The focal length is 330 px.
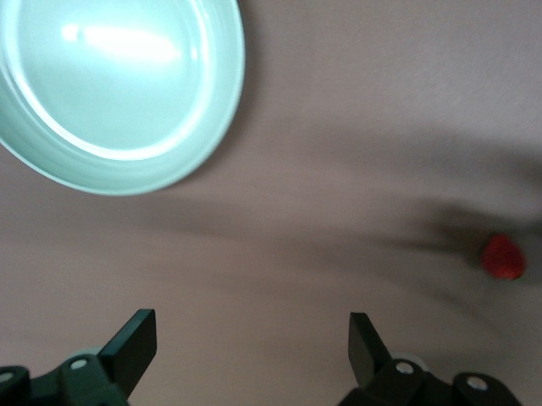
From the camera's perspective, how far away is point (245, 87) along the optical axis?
0.794 feet

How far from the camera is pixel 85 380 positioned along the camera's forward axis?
3.83 inches

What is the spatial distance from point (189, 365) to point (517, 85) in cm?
37.6

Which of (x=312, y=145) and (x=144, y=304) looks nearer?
(x=312, y=145)

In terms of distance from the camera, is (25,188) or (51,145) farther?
(25,188)

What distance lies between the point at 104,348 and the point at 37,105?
0.21m

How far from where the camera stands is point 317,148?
25.7 centimetres

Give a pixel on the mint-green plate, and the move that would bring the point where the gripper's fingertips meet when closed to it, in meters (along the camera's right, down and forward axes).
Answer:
(223, 111), offset (-0.025, -0.129, 0.063)

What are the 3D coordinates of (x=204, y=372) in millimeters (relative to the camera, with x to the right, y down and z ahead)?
(-71, 170, 333)

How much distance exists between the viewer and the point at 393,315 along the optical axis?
308 mm

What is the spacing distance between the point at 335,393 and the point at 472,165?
0.26m

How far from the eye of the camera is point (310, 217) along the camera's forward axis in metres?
0.28

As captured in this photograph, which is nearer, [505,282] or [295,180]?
[295,180]

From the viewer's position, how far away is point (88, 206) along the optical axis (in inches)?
10.82

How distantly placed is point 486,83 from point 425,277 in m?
0.17

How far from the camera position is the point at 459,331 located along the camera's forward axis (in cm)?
31.3

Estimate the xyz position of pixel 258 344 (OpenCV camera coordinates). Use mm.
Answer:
(-15, 135, 321)

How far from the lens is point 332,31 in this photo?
0.23m
